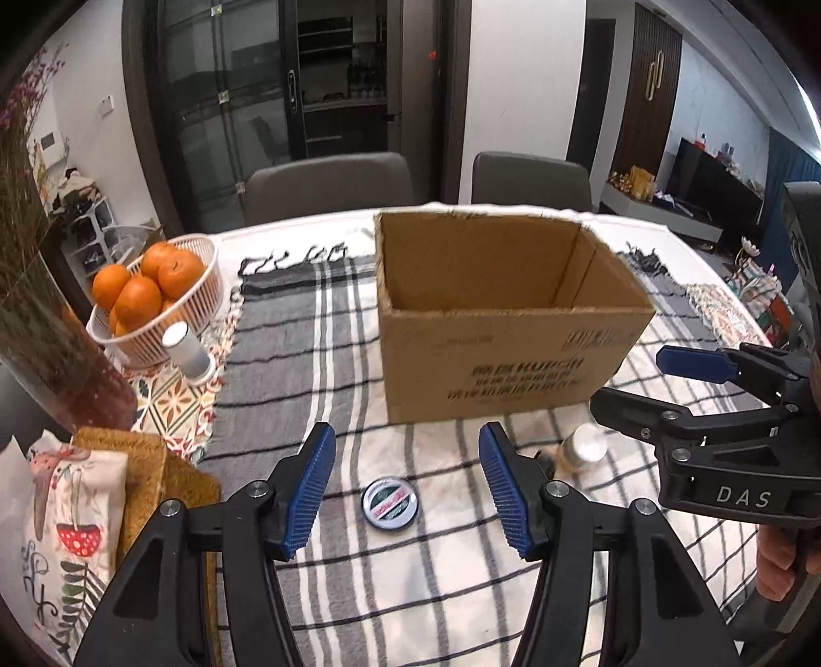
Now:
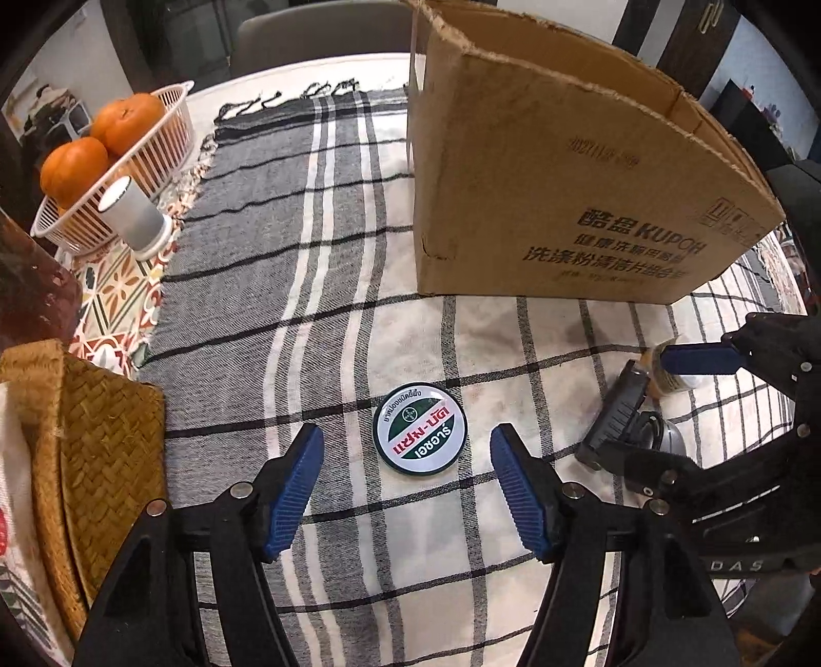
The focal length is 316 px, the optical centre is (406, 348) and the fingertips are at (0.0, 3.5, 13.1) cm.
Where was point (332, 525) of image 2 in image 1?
[335, 565]
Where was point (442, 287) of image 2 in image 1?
[402, 419]
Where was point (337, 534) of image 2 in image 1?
[339, 571]
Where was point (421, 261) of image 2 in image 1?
[388, 404]
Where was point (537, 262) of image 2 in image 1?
[457, 399]
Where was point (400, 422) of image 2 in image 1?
[377, 499]
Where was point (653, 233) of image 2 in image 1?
[530, 366]
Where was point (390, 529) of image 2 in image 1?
[374, 568]
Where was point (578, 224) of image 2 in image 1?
[472, 376]
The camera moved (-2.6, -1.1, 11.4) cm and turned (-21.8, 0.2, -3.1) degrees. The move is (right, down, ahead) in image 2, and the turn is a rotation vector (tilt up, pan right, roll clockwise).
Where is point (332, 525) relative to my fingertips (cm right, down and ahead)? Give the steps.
Same point in image 1: (335, 565)
Lens distortion: too large to triangulate
Estimated depth ~ 15.2 cm
Right of the camera ~ -4.1 cm
Down from the camera ~ 9.8 cm
From the fingertips = (right, down, depth) - fingertips = (-4.1, 9.8, 15.2) - (0.0, 3.5, 13.1) = (-4.1, 6.3, 2.1) cm
Would closing now pinch that exact spot? no
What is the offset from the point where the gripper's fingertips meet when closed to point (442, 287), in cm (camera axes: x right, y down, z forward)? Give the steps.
Same point in image 1: (402, 419)
Lens distortion: small
Without the rotation = (402, 419) rotated by (21.8, -0.2, 3.1) degrees = (400, 297)
Parallax in x = 400 - 442 = -42 px
Pixels from centre = 400 - 406 = -6 px
Depth = (focal length * move right - pixels from centre * move ahead) / parallax = (316 * (-2.6) - (-6) * 11.4) / (-42) = (-821.6 - (-68.4)) / (-42) = -753.2 / (-42) = 17.9 cm
Right of the camera = (x - centre x) * depth / focal length = (442 - 406) * 17.9 / 316 = 2.0 cm
Down from the camera = (y - centre y) * depth / focal length = (287 - 348) * 17.9 / 316 = -3.5 cm
From the fingertips = (right, down, depth) - fingertips = (2.0, -3.5, 17.9) - (0.0, 3.5, 13.1) = (2.0, -7.0, 4.8) cm
Would closing now pinch that exact spot? no
